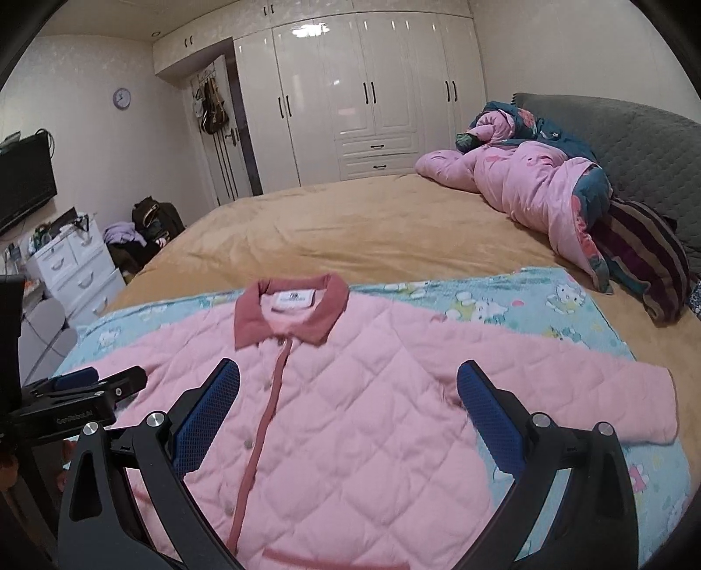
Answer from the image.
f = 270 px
At what distance from the camera does the spot at pixel (302, 440) appear? Tell me briefly.
Answer:
It's about 28.4 centimetres away.
In terms of distance to the camera, which is greater: the spot at pixel (425, 340) or the wardrobe @ (364, 87)? Tell me briefly.
Answer:
Probably the wardrobe @ (364, 87).
what is distance of the spot at pixel (471, 468) to the camera
Tell me briefly.
Answer:
The spot at pixel (471, 468) sits about 21.5 centimetres away.
How much distance lies between the wardrobe @ (364, 87) and the spot at pixel (366, 317), point to point? Tell me briefly.
Answer:
They're about 238.0 centimetres apart.
How much distance separates the camera from the spot at pixel (366, 317)? Tell me briefly.
Answer:
Estimated at 45.8 centimetres.
Tell me the distance between the spot at pixel (425, 340) and the spot at pixel (391, 291). Tell me briefly.
Answer:
That's roughly 17.9 centimetres.
Measure the straight-line distance from the spot at pixel (302, 440) to the spot at pixel (471, 468). Tell me briefly.
Answer:
That's roughly 19.7 centimetres.
Need the closer of the spot at pixel (391, 291) and the spot at pixel (374, 89) to the camera. Tell me briefly.
Answer:
The spot at pixel (391, 291), it seems.
